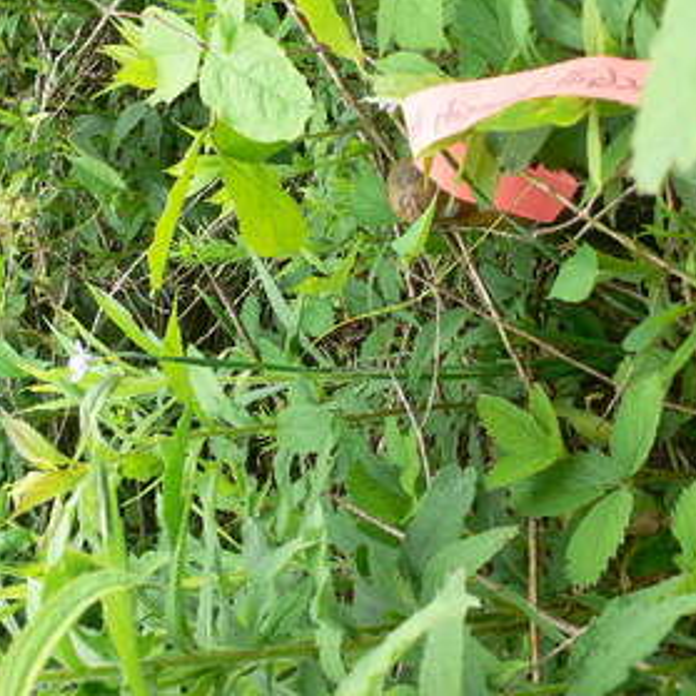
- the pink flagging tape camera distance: 79.1 cm.
